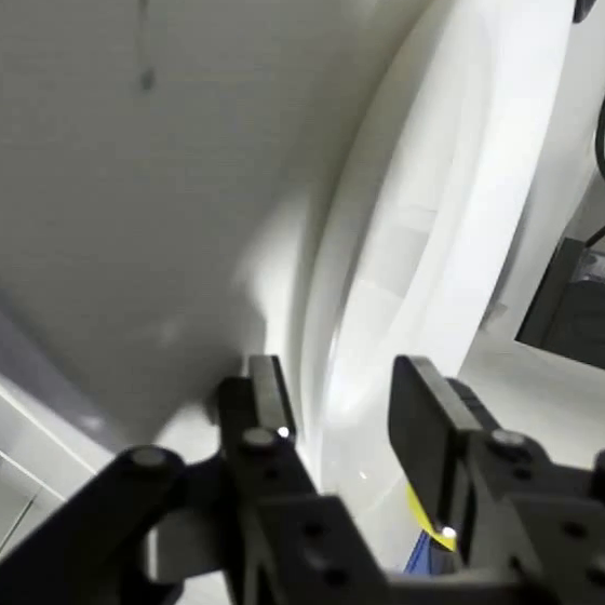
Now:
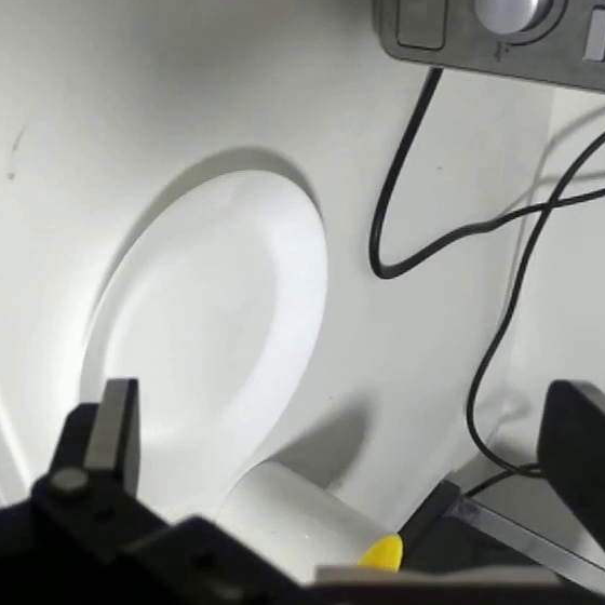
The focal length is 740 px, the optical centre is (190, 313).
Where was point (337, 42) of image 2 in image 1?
out of view
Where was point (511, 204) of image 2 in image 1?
out of view
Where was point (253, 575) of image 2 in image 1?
on the gripper
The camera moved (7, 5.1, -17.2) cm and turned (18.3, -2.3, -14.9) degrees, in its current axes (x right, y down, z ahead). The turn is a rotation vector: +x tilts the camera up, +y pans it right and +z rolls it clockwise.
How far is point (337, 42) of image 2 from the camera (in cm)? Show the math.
In image 1: out of view, so can't triangulate
Depth by eye ≈ 39.6 cm
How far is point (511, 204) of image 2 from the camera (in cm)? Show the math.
In image 1: out of view, so can't triangulate
Depth by eye ≈ 66.5 cm
